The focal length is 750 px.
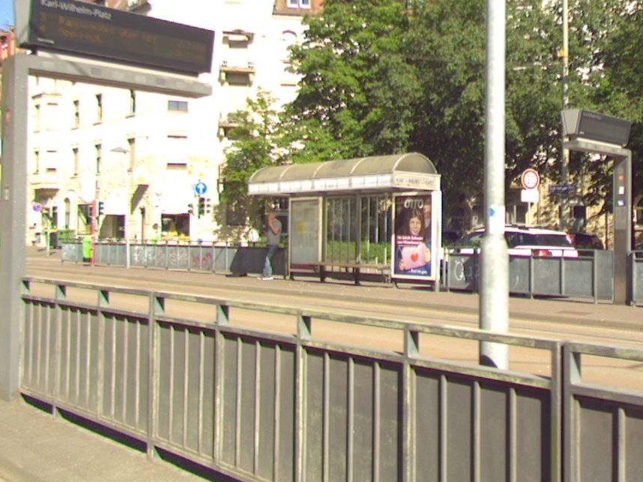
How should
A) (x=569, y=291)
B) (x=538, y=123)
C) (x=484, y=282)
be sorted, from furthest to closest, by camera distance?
(x=538, y=123), (x=484, y=282), (x=569, y=291)

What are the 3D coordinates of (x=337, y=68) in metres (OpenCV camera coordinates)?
(0.74, -7.25, 32.41)

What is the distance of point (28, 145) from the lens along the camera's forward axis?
21.1ft

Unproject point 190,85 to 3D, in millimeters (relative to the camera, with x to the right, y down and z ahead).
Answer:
(-1183, -1405, 7157)

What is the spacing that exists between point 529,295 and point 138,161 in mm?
39335

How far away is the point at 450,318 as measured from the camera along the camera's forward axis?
41.9 ft

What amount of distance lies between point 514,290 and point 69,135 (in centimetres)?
4986

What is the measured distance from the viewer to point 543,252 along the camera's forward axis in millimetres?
15786

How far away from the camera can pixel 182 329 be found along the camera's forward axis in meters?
11.9

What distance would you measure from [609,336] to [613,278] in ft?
8.81

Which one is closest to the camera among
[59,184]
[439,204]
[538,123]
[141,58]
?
[141,58]

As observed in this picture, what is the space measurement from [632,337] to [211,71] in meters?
6.66

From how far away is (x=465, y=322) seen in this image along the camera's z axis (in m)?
12.2

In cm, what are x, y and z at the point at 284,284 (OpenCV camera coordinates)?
(-90, 109, 1996)

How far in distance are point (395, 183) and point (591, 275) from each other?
4324 millimetres

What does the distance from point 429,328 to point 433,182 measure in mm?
4948

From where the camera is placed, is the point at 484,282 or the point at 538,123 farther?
the point at 538,123

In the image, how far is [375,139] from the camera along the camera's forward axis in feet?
96.8

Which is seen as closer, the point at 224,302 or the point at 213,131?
the point at 224,302

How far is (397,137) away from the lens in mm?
28135

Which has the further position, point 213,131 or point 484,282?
point 213,131

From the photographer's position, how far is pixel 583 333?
10.6 meters

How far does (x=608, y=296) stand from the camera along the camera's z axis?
12.7m
